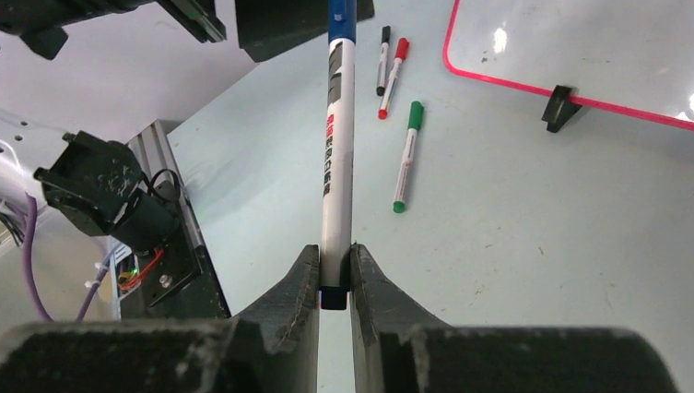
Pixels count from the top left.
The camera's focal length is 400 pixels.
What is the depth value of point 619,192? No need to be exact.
around 12 inches
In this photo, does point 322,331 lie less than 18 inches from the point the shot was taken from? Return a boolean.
true
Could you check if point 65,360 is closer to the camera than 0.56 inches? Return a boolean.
false
